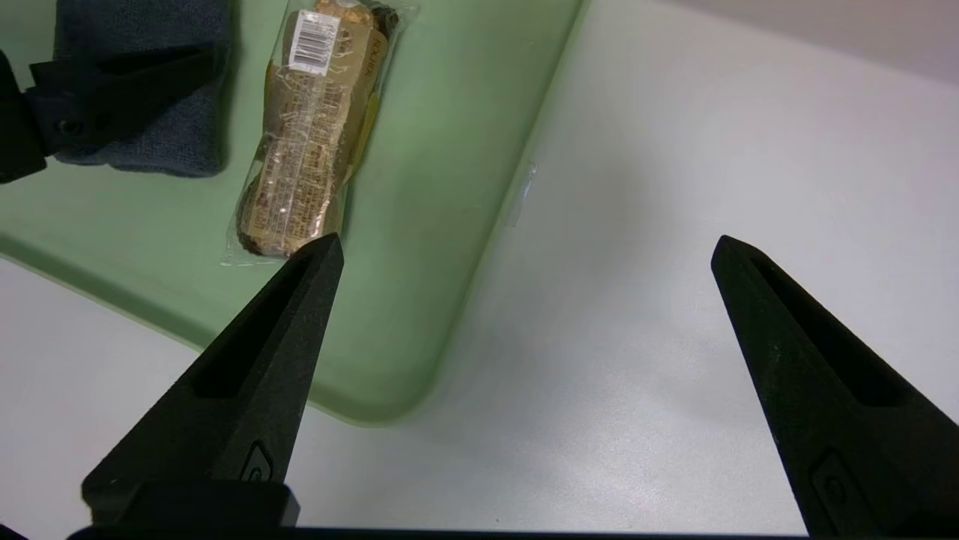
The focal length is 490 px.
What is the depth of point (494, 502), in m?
0.22
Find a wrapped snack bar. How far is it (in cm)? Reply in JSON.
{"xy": [308, 142], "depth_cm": 20.3}
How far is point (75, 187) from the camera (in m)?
0.25
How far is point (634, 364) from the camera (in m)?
0.21
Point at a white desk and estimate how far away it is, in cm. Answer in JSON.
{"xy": [711, 151], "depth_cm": 21.1}
